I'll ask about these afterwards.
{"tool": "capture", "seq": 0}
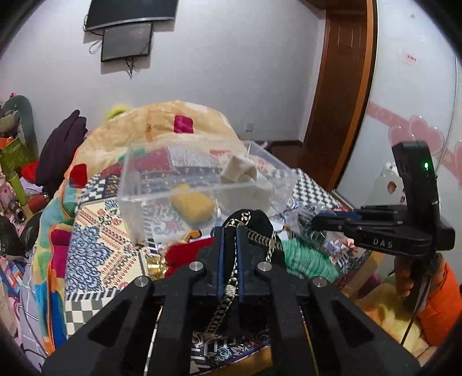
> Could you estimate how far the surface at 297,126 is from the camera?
217.3 cm.
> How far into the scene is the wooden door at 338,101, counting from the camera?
159.2 cm.
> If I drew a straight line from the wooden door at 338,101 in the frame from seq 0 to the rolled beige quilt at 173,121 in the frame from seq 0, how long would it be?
186.9 cm.
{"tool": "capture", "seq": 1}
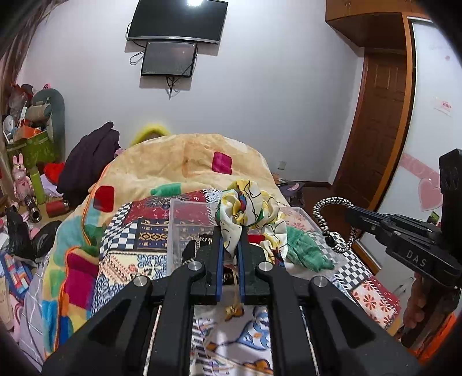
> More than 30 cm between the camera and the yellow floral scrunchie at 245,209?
No.
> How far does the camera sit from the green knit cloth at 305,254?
20.2 cm.
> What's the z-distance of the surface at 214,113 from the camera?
139.3 cm.
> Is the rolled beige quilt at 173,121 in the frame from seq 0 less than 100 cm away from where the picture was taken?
Yes.
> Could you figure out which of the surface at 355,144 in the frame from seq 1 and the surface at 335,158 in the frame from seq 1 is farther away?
The surface at 335,158 in the frame from seq 1.
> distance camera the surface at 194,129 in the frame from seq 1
141.3 cm.
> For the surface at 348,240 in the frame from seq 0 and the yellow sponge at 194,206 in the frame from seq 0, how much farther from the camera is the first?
5.3 cm.
